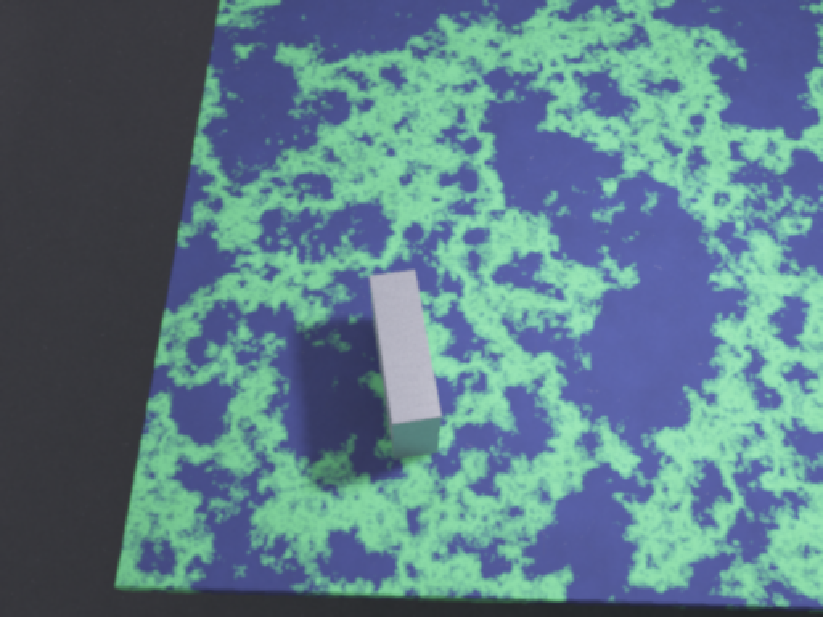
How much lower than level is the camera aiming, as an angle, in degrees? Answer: 64
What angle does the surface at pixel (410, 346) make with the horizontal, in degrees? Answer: 0
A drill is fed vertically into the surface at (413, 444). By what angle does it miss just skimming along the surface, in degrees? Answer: 0
